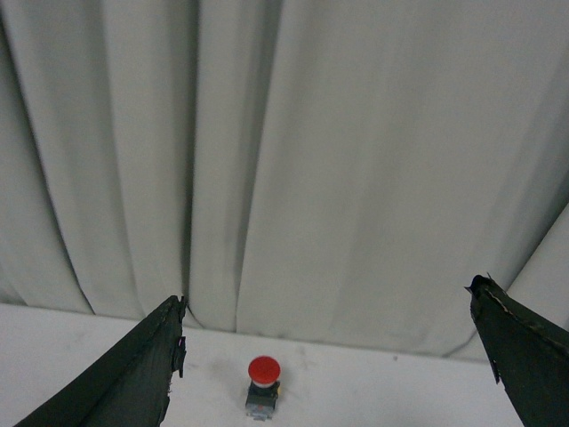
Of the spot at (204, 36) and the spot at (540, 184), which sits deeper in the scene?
The spot at (540, 184)
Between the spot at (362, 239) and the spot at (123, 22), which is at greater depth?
The spot at (362, 239)
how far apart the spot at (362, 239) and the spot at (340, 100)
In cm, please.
About 16.8 cm
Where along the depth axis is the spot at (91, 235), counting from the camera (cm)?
About 45.1 cm
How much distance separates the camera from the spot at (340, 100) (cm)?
About 33.8 cm
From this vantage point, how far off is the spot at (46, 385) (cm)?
About 45.0 cm
